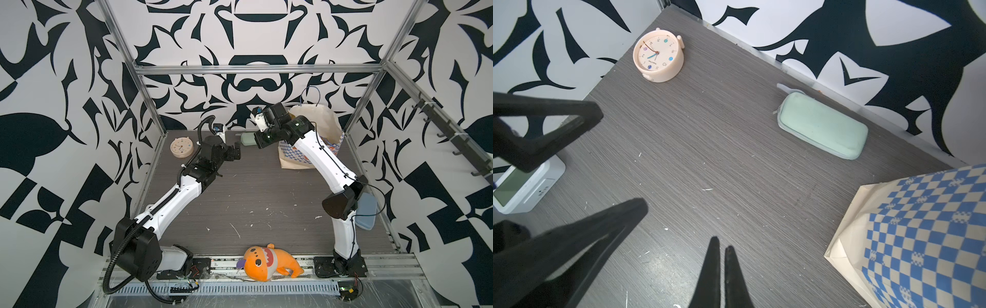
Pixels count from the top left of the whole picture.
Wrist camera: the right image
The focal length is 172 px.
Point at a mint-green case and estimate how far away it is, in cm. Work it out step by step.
Pixel: (821, 124)
Edge pixels: (806, 141), (825, 105)
Span in the image = √((825 - 806)² + (141 - 105)²) = 41 px
Real span ≈ 8.0 cm
Distance = focal length · real span / span in the image = 172 · 8.0 / 41 = 33.6 cm
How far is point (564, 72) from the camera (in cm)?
47.2
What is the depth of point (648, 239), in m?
0.37
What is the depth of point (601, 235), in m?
0.09
